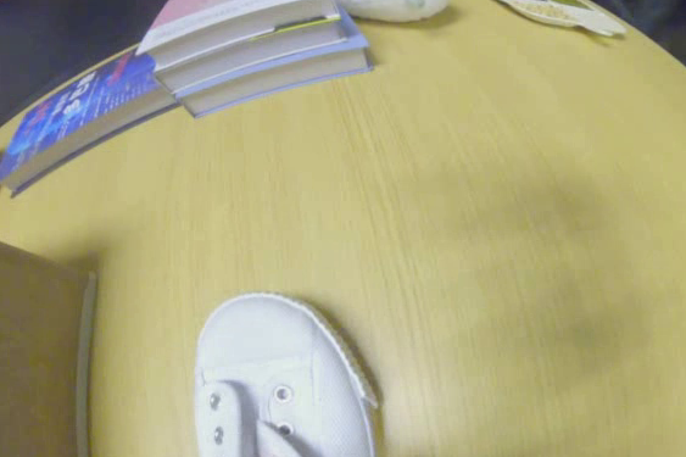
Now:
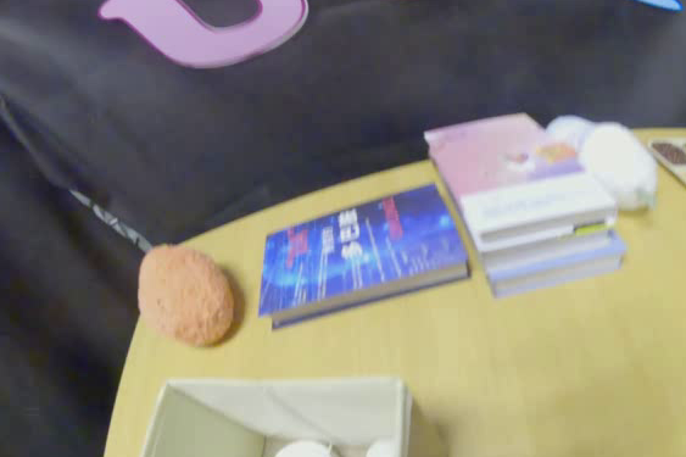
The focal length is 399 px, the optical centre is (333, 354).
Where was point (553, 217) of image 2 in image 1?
[240, 18]
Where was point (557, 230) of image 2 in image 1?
[252, 33]
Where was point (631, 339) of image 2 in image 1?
[352, 143]
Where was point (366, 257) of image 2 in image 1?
[79, 109]
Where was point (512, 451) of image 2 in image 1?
[168, 292]
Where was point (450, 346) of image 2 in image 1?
[133, 181]
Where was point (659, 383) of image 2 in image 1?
[386, 196]
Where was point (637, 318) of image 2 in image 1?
[370, 120]
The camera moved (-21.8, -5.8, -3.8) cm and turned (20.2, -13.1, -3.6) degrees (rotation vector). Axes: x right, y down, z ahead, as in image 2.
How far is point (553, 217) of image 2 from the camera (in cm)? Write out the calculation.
Same point in image 1: (240, 18)
Lens distortion: too large to triangulate
Depth by eye ≈ 32.8 cm
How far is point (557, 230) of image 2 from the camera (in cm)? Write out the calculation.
Same point in image 1: (252, 33)
Lens distortion: too large to triangulate
Depth by eye ≈ 34.2 cm
